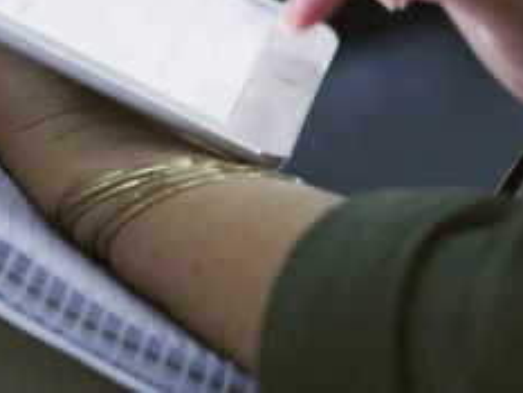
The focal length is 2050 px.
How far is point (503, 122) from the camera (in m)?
0.939
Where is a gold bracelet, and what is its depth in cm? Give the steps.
Position in the image: (160, 196)
Edges: (93, 236), (274, 171)
Apparent size = √((274 - 93)² + (236 - 171)²) = 192 px
True size ≈ 5.5 cm
Depth = focal length × true size / apparent size = 2050 × 5.5 / 192 = 58.7 cm
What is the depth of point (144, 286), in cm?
57.6
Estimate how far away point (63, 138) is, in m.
0.618
